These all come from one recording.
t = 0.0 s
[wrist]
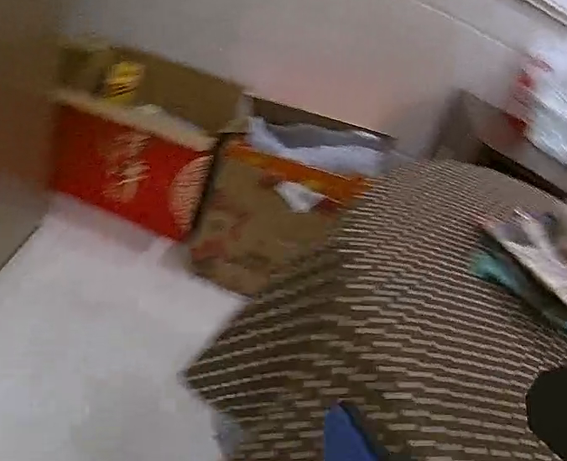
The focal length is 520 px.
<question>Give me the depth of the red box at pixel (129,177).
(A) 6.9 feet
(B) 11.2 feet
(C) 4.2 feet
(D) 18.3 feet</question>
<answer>(C) 4.2 feet</answer>
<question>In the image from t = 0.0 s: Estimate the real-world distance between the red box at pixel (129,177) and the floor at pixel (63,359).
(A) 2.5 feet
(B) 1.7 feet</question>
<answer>(B) 1.7 feet</answer>
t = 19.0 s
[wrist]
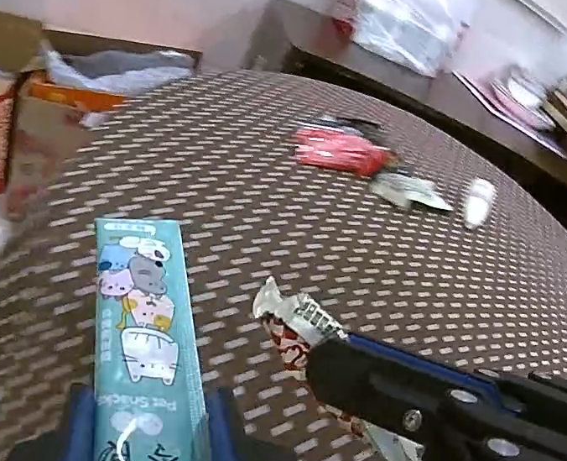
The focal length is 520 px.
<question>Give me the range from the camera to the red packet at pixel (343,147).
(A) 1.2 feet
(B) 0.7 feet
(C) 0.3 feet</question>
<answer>(A) 1.2 feet</answer>
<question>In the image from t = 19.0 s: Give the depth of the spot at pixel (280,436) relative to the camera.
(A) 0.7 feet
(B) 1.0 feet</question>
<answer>(A) 0.7 feet</answer>
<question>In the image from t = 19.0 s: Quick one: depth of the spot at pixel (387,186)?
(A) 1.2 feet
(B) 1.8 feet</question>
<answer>(A) 1.2 feet</answer>
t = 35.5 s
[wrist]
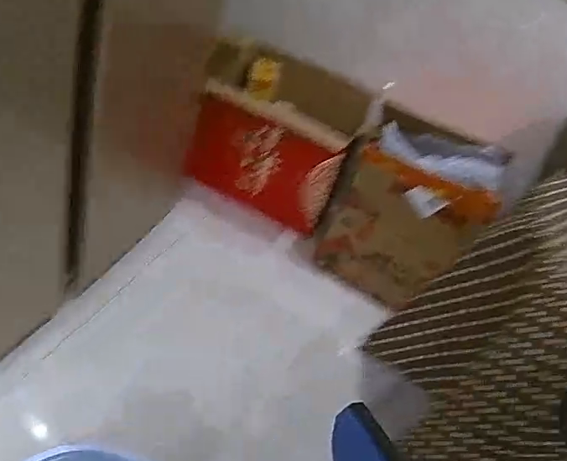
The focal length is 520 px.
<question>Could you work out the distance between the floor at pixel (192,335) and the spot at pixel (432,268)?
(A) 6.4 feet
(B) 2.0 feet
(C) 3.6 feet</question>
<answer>(B) 2.0 feet</answer>
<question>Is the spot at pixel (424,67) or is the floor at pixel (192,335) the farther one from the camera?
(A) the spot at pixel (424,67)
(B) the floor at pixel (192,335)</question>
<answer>(A) the spot at pixel (424,67)</answer>
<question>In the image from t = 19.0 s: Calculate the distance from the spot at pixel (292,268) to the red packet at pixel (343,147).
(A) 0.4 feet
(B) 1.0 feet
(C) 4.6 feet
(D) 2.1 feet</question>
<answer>(A) 0.4 feet</answer>
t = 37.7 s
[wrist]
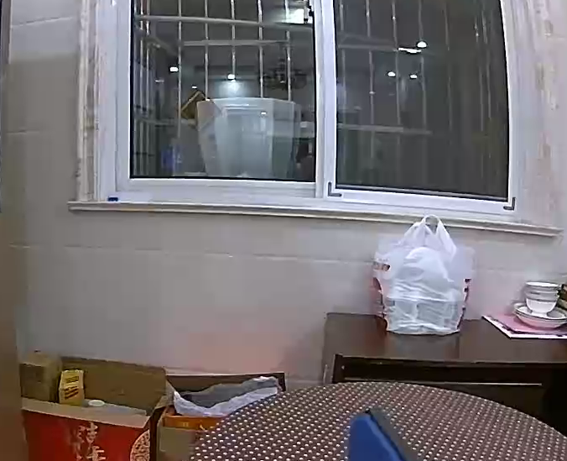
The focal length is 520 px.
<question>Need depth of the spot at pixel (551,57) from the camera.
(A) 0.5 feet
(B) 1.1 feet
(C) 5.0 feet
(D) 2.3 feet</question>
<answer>(C) 5.0 feet</answer>
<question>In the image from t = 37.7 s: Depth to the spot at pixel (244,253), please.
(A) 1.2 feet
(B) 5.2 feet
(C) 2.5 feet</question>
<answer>(B) 5.2 feet</answer>
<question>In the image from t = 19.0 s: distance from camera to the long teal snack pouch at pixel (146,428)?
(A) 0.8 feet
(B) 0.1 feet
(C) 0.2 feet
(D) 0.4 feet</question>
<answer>(D) 0.4 feet</answer>
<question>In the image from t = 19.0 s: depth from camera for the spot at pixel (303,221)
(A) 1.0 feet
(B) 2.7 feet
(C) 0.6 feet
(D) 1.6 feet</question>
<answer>(A) 1.0 feet</answer>
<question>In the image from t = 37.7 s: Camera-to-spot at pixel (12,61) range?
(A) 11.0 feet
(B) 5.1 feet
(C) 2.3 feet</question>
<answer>(B) 5.1 feet</answer>
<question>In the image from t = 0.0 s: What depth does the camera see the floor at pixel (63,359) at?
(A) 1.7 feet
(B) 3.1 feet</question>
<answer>(B) 3.1 feet</answer>
